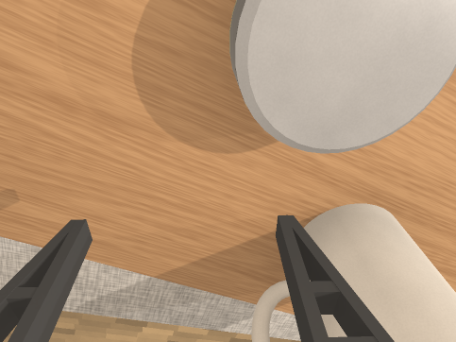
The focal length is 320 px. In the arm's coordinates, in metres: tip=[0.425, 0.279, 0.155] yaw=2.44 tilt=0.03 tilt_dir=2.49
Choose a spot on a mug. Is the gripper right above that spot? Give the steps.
Mug: pixel (403, 314)
Where the gripper would land: (189, 113)
Offset right in the picture ≈ 0.088 m
Offset up in the picture ≈ -0.063 m
Picture right, in the arm's axes = (cos(yaw), sin(yaw)) = (cos(2.44), sin(2.44)) = (-0.764, 0.645)
Picture up, in the arm's axes = (-sin(yaw), cos(yaw)) = (-0.645, -0.764)
Move = offset right × picture right + offset up × picture up = 0.088 × (-0.764, 0.645) + (-0.063) × (-0.645, -0.764) = (-0.027, 0.105) m
Goal = tip + move = (0.425, 0.279) + (-0.027, 0.105) = (0.398, 0.384) m
Length of the move = √((-0.027)² + 0.105²) = 0.108 m
Lined up (within 0.02 m)? 0.108 ≥ 0.02, so no
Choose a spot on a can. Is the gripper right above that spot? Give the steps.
Can: pixel (347, 44)
Where the gripper would land: (189, 113)
Offset right in the picture ≈ 0.058 m
Offset up in the picture ≈ 0.036 m
Picture right, in the arm's axes = (cos(yaw), sin(yaw)) = (cos(2.44), sin(2.44)) = (-0.764, 0.645)
Picture up, in the arm's axes = (-sin(yaw), cos(yaw)) = (-0.645, -0.764)
Move = offset right × picture right + offset up × picture up = 0.058 × (-0.764, 0.645) + 0.036 × (-0.645, -0.764) = (-0.068, 0.010) m
Goal = tip + move = (0.425, 0.279) + (-0.068, 0.010) = (0.357, 0.289) m
Length of the move = √((-0.068)² + 0.010²) = 0.069 m
Lined up (within 0.02 m)? 0.069 ≥ 0.02, so no
